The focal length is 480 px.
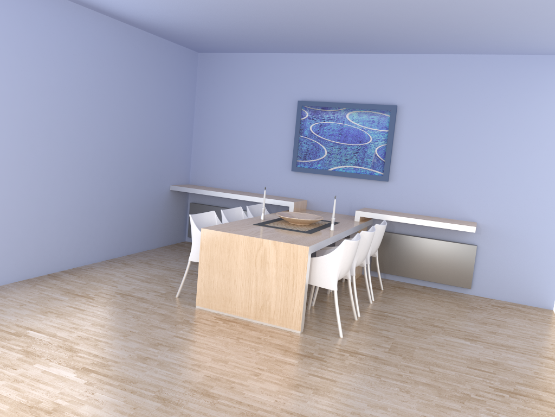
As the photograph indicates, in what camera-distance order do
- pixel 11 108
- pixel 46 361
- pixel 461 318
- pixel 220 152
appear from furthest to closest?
pixel 220 152, pixel 461 318, pixel 11 108, pixel 46 361

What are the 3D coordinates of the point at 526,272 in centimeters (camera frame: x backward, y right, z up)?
(-530, 275, -71)

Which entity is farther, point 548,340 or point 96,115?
point 96,115

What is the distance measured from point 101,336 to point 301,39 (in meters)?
3.75

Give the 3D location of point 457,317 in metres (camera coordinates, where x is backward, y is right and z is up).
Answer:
(-4.66, 1.74, -1.06)

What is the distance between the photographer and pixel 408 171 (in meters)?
5.73

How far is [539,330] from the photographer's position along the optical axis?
14.8ft

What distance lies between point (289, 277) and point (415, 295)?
6.81 feet

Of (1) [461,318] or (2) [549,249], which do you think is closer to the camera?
(1) [461,318]

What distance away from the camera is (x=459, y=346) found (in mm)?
3937

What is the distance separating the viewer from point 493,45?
16.1 feet

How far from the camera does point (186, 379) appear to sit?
298 cm

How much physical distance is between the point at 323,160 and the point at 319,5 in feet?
7.48

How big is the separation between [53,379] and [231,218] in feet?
8.85

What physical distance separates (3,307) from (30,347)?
0.86 metres

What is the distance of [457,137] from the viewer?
5.48 m

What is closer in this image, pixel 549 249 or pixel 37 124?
pixel 37 124

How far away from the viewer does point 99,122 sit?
5233mm

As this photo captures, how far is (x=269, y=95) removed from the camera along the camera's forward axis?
6370 mm

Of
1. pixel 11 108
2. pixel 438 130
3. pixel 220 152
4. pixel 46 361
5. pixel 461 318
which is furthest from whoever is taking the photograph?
pixel 220 152

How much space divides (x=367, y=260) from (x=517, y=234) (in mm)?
1765

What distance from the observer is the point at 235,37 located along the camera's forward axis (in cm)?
558

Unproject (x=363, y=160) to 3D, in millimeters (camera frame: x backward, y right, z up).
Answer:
(-5861, 1054, 585)
